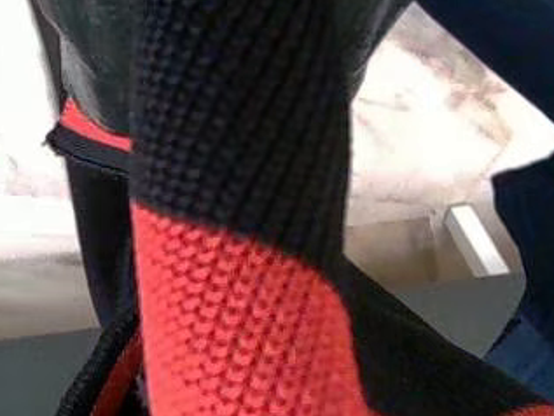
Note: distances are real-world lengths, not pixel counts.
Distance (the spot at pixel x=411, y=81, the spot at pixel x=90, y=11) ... 101.4 cm.
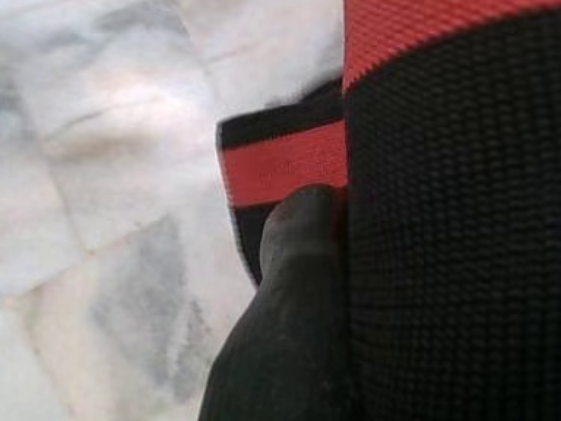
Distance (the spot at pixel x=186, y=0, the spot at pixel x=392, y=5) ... 94.5 cm.
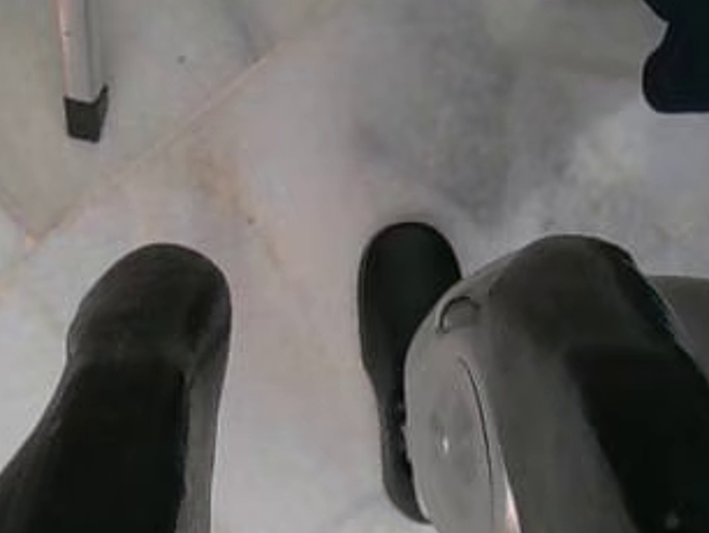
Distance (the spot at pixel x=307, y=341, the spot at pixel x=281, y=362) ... 2.1 cm.
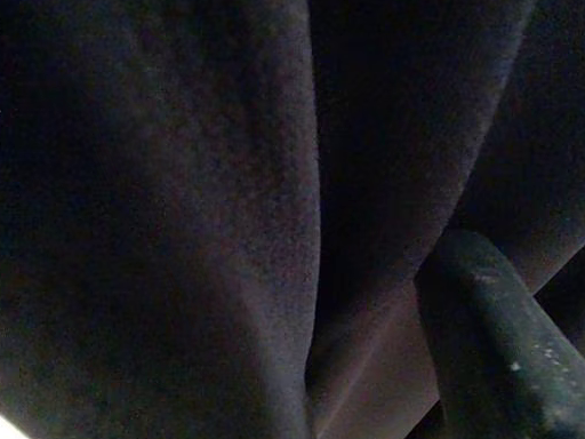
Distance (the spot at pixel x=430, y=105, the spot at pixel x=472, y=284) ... 2.6 cm.
